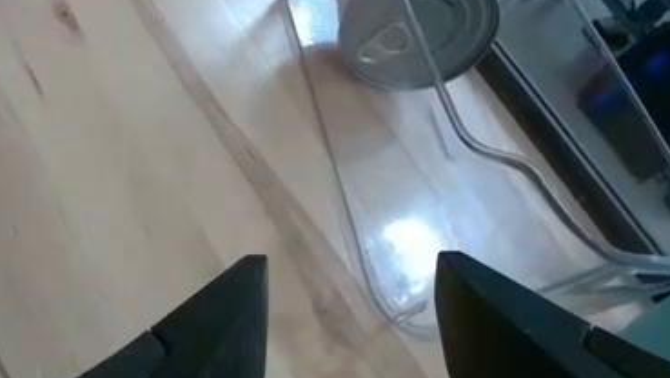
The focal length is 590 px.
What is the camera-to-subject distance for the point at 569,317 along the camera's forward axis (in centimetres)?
8.0

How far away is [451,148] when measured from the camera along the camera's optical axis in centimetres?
36.7

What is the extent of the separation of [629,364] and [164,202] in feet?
0.648

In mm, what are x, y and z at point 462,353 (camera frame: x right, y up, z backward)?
(20, -26, -94)

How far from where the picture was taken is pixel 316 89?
0.325m

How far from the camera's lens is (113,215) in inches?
8.67

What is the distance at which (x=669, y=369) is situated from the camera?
0.217 feet

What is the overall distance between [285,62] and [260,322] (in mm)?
249

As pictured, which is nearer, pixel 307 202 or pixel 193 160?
pixel 193 160

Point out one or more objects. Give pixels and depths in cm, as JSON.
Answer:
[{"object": "can", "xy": [418, 9], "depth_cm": 30.9}]

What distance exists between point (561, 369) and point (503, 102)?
38.7cm

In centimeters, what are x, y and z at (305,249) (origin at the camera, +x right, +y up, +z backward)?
(-1.3, -2.7, -26.4)

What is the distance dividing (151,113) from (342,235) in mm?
103

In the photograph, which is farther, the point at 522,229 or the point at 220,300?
the point at 522,229

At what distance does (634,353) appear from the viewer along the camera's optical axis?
70 millimetres

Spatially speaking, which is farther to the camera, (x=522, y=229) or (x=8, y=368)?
(x=522, y=229)

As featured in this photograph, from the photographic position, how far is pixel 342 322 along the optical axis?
0.255m

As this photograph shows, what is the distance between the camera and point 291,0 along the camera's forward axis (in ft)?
1.162
